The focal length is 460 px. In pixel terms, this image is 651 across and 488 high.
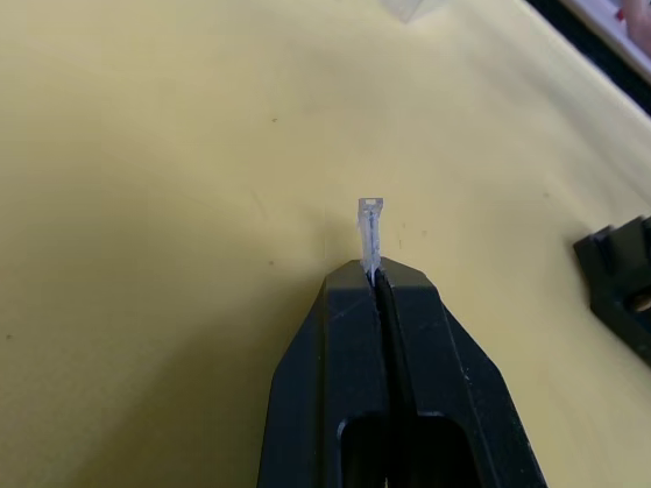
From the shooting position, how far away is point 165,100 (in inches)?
4.71

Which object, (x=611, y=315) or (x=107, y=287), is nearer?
(x=107, y=287)

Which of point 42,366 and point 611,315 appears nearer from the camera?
point 42,366

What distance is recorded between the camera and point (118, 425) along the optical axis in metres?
0.07

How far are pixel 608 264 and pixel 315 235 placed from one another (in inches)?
4.98

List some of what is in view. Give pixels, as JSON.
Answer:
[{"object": "tiny clear fuse", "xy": [369, 231]}]

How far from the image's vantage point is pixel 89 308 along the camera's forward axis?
8.2 cm

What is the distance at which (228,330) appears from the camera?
0.296 ft

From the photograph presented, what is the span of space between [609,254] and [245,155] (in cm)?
14.7

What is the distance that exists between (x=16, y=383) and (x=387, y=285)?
2.44 inches

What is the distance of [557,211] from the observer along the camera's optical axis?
0.663 feet

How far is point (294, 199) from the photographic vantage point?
0.12 m

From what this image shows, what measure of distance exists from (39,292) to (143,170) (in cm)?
3.6

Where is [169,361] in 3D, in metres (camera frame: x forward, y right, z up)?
(0.083, -0.028, -0.021)

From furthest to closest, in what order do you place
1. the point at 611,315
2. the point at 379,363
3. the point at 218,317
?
1. the point at 611,315
2. the point at 218,317
3. the point at 379,363

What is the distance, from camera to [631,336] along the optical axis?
0.533ft

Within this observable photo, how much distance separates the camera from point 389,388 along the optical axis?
0.06m

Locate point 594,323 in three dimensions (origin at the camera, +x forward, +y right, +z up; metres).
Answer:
(0.166, 0.098, -0.029)
